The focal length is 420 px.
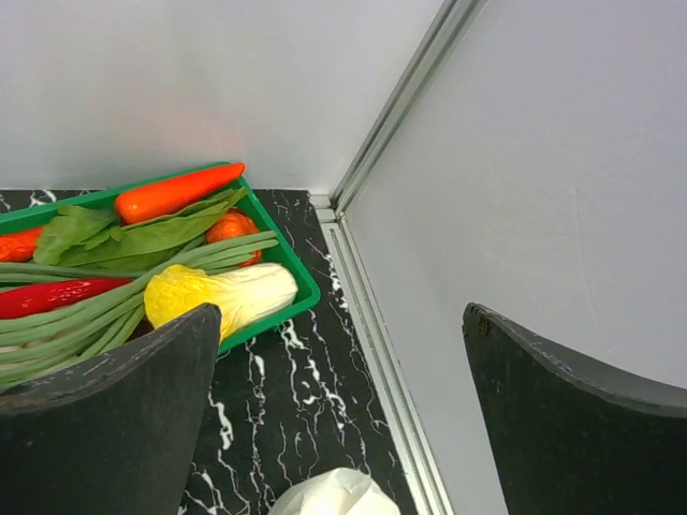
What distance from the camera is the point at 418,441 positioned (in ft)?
1.868

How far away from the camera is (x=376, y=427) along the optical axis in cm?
55.0

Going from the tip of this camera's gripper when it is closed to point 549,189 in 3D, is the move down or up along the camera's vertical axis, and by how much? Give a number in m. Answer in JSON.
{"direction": "up", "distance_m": 0.092}

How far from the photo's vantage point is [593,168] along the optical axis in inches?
14.87

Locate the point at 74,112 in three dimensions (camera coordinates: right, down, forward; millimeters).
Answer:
(-305, -167, 463)

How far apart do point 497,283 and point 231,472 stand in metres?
0.365

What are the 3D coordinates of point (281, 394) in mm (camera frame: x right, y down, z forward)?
(-83, 166, 525)

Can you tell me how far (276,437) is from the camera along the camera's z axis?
49.6 centimetres

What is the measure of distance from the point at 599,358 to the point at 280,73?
0.463 meters

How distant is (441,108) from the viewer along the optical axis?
531mm

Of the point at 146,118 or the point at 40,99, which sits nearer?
the point at 40,99

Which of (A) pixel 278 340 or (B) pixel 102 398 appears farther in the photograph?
(A) pixel 278 340

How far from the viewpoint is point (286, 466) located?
0.484 meters

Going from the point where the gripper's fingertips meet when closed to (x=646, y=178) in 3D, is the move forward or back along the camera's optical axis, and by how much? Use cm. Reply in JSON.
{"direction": "forward", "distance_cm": 19.3}

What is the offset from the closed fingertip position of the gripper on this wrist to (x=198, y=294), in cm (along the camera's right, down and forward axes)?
(-15.5, 1.5, 29.1)

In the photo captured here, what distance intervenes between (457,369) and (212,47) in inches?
18.93

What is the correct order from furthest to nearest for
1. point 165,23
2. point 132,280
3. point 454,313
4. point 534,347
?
point 454,313 > point 132,280 > point 165,23 > point 534,347

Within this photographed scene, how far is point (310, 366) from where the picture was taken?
0.559 metres

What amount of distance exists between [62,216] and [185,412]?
1.492 feet

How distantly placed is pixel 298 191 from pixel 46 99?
0.366m

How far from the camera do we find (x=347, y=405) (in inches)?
21.68

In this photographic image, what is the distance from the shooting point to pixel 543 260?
1.408ft

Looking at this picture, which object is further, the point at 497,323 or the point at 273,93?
the point at 273,93

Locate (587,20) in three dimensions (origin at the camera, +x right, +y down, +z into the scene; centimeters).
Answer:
(21.4, -21.5, 37.0)

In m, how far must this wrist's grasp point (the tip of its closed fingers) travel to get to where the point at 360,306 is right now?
0.499

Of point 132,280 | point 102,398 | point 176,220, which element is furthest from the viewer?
point 176,220

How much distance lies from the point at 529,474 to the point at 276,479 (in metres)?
0.441
